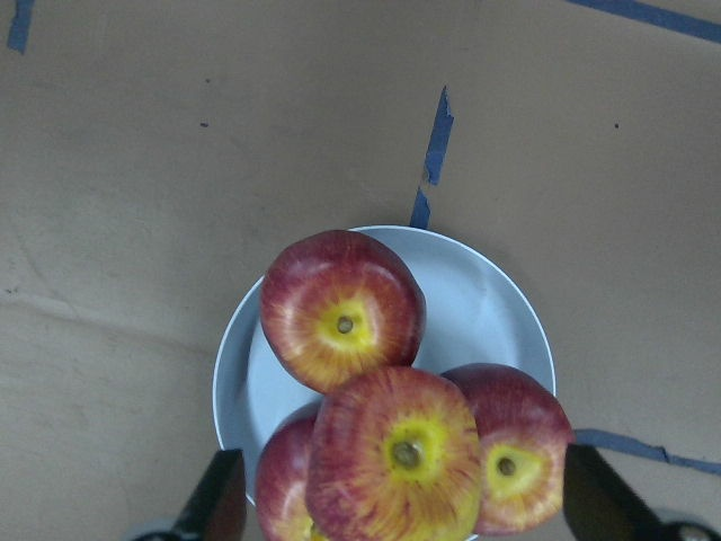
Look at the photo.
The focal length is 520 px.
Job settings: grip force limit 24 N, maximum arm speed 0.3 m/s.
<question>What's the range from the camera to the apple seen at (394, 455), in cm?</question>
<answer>17.5</answer>
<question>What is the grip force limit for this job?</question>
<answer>24 N</answer>
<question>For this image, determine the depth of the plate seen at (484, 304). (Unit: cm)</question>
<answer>28.5</answer>
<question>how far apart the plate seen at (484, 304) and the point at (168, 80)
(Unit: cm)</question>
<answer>20.9</answer>
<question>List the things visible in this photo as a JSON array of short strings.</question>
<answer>["apples", "plate", "blue tape", "brown surface", "black gripper fingers"]</answer>
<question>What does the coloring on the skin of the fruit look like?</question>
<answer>The skin is mottled and streaked in red and yellow, with a yellow patch around the small round spot on each fruit.</answer>
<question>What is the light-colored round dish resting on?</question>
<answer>A flat brown surface</answer>
